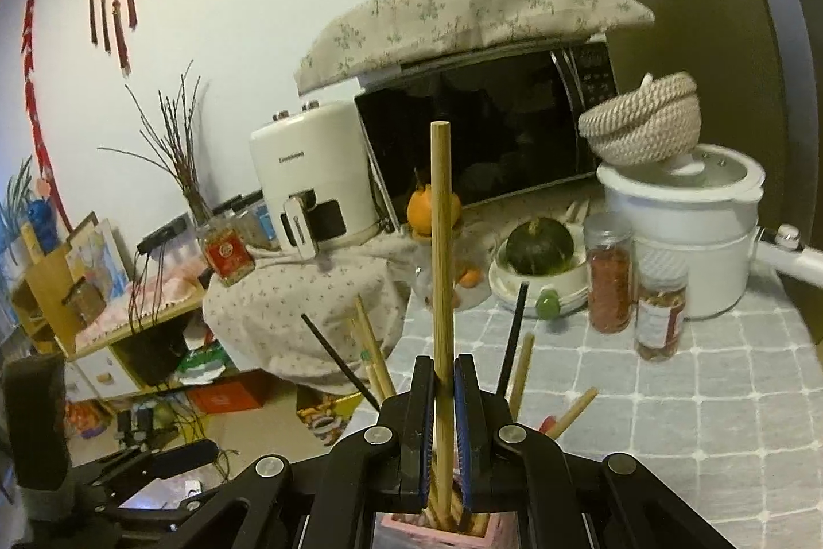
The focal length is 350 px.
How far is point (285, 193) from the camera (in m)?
0.617
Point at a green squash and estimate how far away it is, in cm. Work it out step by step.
Position in the image: (540, 246)
Edges: (505, 246), (574, 246)
Size in the image = 574 − 505 = 69 px
Actual size ≈ 9.9 cm
Distance from the camera = focal length × actual size ÷ size in the image = 350 × 9.9 ÷ 69 = 50.2 cm
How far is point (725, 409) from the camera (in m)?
0.260
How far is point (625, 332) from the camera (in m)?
0.410
